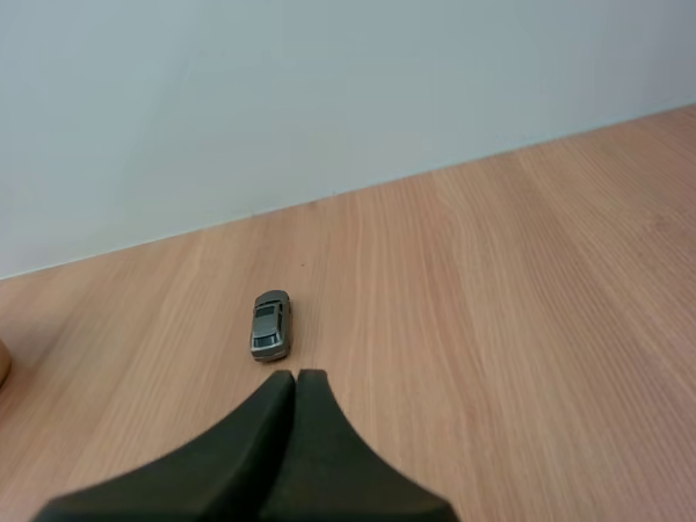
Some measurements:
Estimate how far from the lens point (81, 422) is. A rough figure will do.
13 inches
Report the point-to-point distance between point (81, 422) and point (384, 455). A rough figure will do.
9 inches
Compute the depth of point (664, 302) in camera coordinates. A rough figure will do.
10 inches
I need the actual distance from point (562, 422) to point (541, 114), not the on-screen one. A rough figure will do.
13 inches
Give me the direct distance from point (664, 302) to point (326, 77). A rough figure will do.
13 inches
